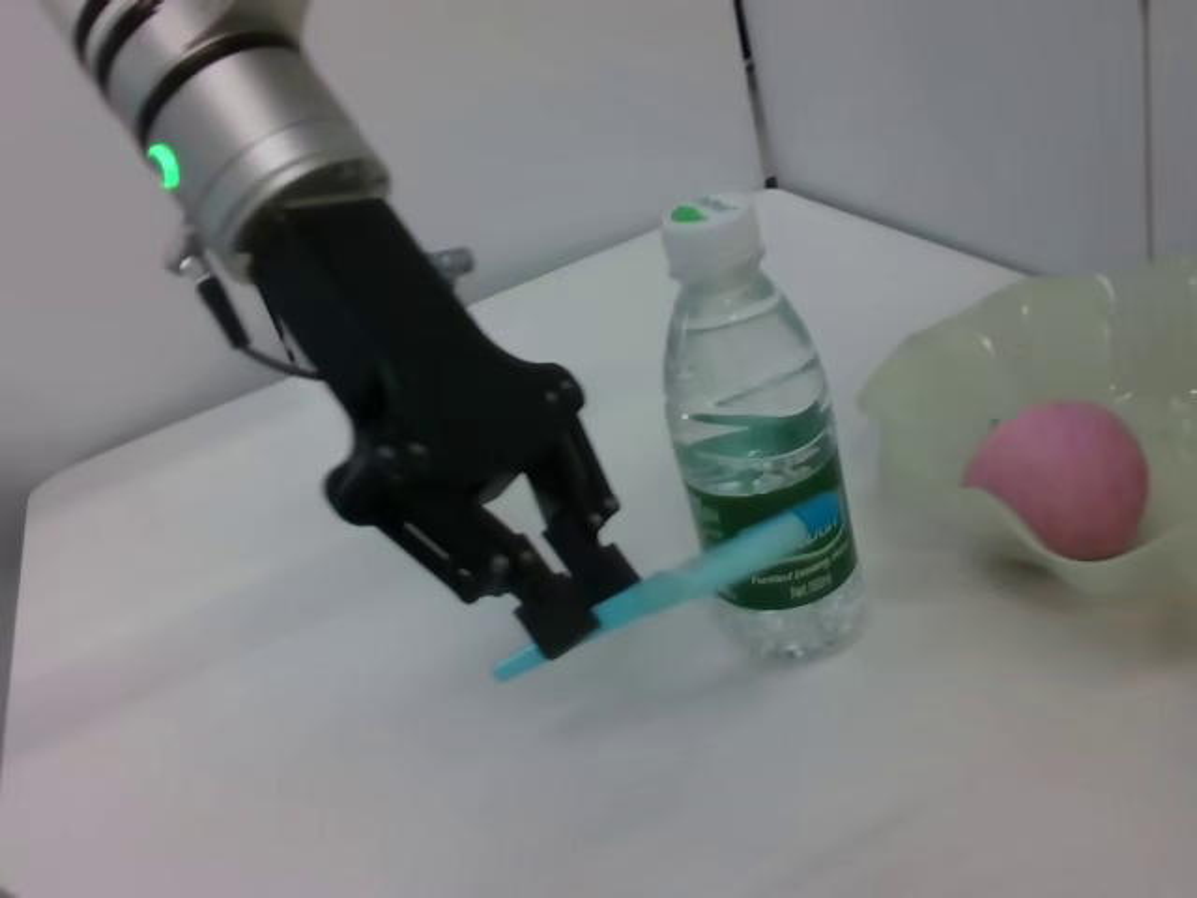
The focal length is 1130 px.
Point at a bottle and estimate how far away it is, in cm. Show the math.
Location: (760, 440)
Edges: (672, 443), (832, 414)
Size in the image = sqrt((832 - 672)^2 + (443 - 414)^2) = 163 px
Actual size ≈ 5.8 cm
Distance from the camera = focal length * actual size / size in the image = 1130 * 5.8 / 163 = 40.2 cm
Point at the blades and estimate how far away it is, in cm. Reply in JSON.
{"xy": [683, 580], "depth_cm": 36.8}
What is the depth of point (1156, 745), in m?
0.367
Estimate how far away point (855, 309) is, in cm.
69.1
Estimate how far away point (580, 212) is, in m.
0.880
